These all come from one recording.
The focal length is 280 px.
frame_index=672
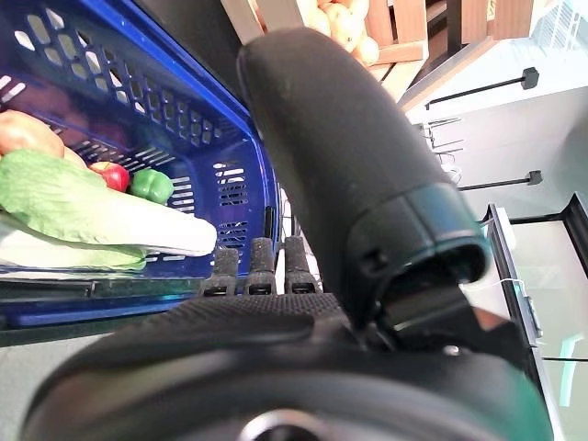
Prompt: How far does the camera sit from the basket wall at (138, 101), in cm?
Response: 38.5 cm.

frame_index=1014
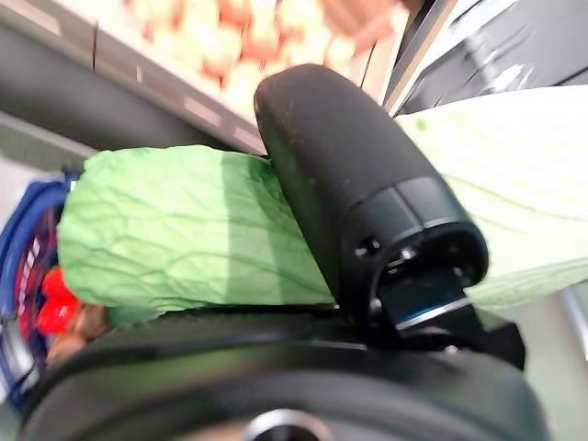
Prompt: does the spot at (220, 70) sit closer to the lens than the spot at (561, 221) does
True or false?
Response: false

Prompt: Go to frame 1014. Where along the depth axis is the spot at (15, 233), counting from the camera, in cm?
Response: 29.5 cm.

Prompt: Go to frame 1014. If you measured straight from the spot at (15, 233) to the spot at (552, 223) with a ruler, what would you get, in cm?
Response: About 43.0 cm, straight-line.

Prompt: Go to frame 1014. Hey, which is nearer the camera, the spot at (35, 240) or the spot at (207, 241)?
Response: Going with the spot at (207, 241).

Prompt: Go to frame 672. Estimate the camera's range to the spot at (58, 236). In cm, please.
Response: The spot at (58, 236) sits about 35.8 cm away.

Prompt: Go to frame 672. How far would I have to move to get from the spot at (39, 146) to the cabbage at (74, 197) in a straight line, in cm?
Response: 8.1 cm

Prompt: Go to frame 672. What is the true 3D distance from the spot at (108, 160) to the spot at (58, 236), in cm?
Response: Around 18.9 cm.

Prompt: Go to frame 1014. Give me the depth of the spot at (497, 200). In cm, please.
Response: 9.6 cm or so.

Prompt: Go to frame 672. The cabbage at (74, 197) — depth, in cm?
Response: About 36.4 cm from the camera.

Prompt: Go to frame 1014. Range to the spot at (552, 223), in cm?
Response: Maybe 9.6 cm.

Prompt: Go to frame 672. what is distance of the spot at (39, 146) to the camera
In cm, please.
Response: It's 36.4 cm away.

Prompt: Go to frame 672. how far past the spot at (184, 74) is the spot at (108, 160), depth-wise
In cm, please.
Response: Estimated 13.6 cm.

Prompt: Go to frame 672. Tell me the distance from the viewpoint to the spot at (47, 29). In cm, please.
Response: Around 26.9 cm.

